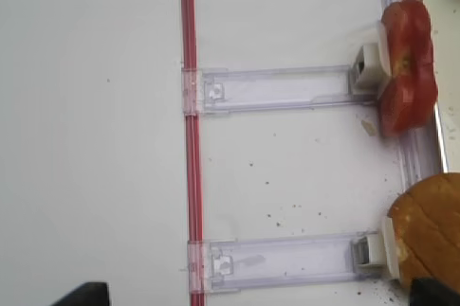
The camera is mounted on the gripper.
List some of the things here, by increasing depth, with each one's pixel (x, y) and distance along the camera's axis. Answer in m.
- red tomato slice: [396, 101], 0.316 m
- clear plastic rail: [224, 265], 0.343 m

